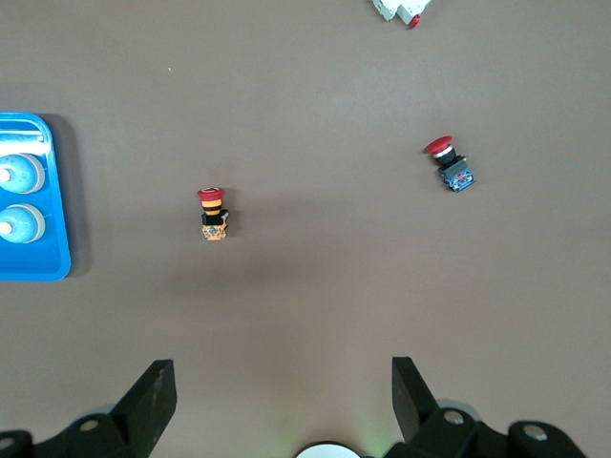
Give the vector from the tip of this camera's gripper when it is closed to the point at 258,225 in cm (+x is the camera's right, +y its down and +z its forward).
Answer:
(-6.8, -6.7, 42.4)

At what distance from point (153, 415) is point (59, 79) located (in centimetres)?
60.8

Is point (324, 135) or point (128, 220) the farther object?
point (128, 220)

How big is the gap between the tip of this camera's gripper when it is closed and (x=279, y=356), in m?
0.502

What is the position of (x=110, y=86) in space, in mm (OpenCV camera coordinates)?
(-297, -217, 551)

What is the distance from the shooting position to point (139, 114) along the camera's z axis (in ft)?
1.833

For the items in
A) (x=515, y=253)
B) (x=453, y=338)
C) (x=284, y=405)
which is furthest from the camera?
(x=284, y=405)

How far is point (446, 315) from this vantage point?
60.6 centimetres

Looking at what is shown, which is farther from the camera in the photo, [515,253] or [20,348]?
[20,348]

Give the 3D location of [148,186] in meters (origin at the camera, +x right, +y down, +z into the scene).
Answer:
(-0.252, -0.070, 0.583)

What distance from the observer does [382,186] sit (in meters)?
0.564

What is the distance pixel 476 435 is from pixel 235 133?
0.524 m

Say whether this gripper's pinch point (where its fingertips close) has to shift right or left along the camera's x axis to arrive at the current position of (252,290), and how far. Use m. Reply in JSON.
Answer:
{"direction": "left", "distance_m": 0.081}

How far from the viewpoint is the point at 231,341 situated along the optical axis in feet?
2.088

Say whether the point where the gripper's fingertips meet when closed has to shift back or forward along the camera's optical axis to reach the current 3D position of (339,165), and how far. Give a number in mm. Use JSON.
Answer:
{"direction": "forward", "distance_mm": 397}

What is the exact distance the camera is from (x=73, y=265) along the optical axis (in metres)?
0.621

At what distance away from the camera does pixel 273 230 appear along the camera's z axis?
58.8 centimetres

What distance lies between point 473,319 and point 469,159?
26.0 centimetres

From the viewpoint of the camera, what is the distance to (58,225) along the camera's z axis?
0.571 metres

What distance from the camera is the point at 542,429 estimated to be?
9.5cm

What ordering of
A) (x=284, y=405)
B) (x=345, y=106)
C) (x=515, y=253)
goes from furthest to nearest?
(x=284, y=405), (x=515, y=253), (x=345, y=106)

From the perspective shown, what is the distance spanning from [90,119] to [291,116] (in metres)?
0.312

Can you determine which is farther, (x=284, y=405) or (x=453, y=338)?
(x=284, y=405)

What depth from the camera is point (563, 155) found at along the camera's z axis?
540 mm

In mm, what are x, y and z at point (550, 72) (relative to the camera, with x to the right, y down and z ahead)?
(342, -224, 516)

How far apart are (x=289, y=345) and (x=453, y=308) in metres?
0.281

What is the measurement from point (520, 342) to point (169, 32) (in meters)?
0.733
